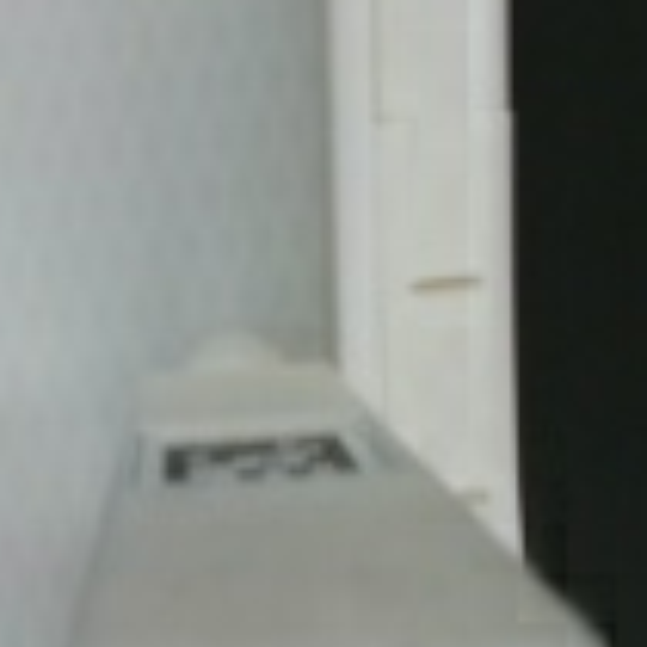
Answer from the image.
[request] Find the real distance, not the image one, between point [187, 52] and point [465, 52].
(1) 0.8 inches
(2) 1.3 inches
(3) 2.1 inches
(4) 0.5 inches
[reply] (3)
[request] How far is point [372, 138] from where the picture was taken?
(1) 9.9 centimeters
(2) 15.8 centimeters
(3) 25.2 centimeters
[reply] (2)
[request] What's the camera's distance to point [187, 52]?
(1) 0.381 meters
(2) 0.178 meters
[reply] (2)
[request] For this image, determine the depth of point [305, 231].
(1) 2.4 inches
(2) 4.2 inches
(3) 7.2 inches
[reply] (3)
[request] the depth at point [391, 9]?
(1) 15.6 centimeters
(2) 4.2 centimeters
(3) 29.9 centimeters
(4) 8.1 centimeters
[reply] (1)
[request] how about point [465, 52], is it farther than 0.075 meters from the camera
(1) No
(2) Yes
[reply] (2)
